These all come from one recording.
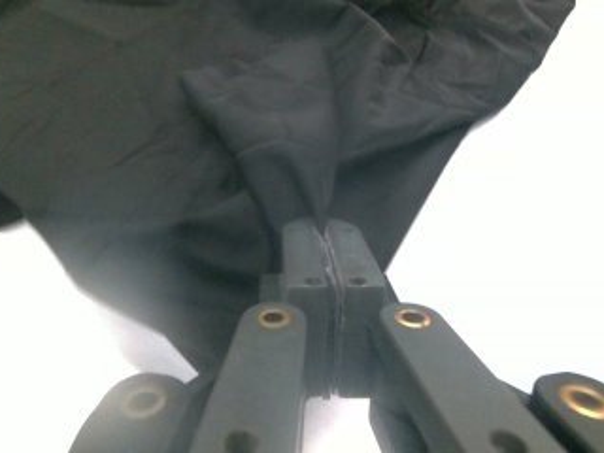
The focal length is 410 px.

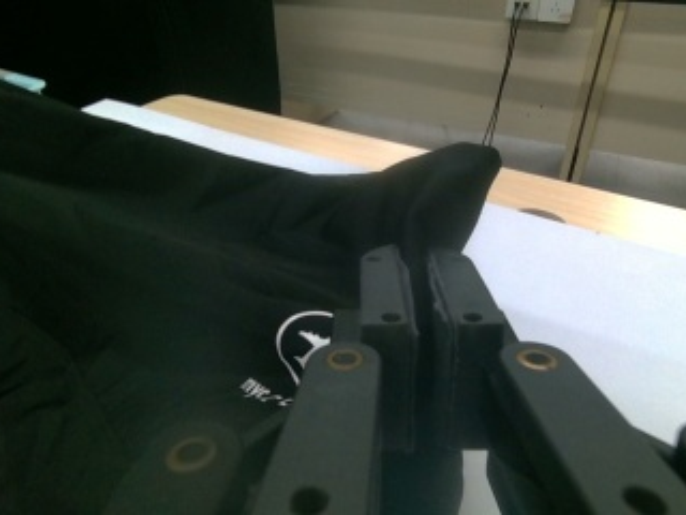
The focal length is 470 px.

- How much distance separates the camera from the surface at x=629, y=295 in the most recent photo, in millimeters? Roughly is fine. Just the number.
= 274
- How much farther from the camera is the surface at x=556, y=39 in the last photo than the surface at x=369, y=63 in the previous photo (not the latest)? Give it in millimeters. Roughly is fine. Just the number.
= 1028
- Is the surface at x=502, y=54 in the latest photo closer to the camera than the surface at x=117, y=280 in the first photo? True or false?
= False
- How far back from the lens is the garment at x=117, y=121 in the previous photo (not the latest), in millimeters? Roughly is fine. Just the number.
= 158
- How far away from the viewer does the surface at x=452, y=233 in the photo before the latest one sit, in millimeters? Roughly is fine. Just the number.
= 151
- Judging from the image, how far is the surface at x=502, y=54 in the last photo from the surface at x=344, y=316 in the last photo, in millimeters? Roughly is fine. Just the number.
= 1414
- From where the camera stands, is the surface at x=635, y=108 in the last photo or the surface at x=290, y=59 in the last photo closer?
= surface at x=635, y=108 in the last photo
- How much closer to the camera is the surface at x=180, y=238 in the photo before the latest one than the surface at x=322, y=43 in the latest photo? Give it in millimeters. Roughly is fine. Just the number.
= 1460
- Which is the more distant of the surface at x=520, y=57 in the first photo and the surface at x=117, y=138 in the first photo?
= surface at x=520, y=57 in the first photo
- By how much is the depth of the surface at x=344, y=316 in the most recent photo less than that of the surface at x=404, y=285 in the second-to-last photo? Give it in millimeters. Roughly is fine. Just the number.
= 45
